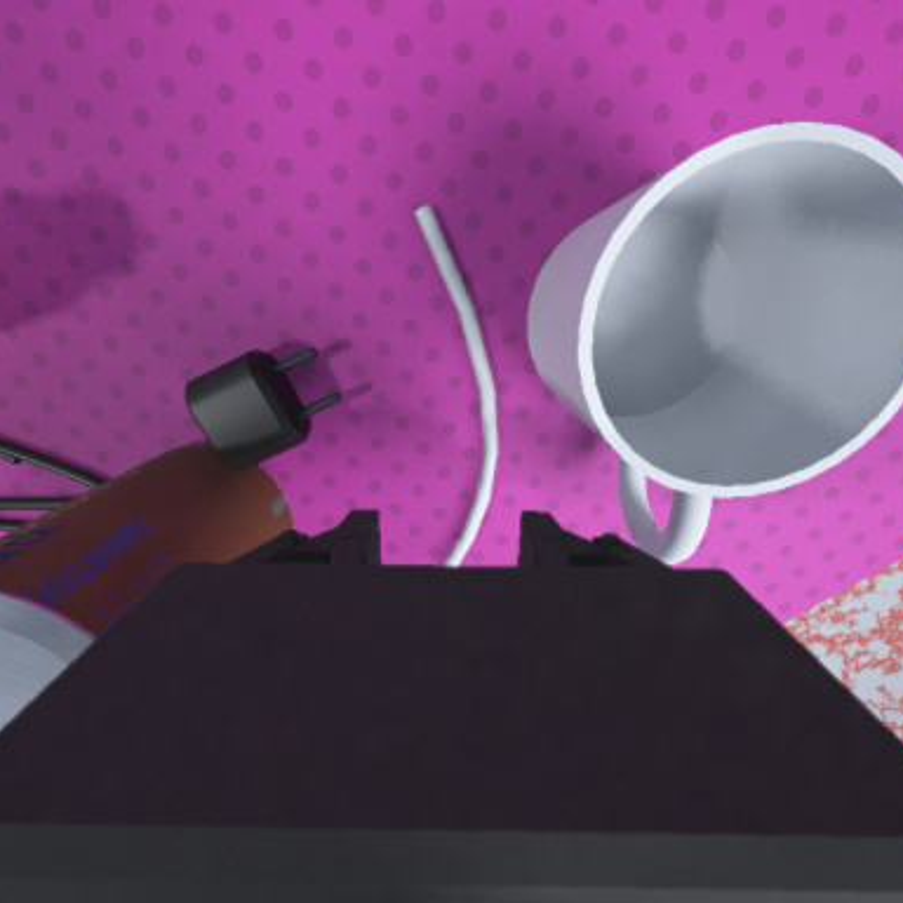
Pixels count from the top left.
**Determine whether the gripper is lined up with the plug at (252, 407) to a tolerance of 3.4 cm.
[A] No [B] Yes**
A

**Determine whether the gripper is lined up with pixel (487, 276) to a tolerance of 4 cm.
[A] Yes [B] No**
B

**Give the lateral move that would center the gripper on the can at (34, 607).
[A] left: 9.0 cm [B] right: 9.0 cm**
A

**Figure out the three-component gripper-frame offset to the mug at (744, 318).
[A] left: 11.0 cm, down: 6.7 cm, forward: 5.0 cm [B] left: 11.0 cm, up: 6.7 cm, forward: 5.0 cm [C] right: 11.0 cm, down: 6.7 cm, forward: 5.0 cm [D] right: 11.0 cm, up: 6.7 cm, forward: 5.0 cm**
D

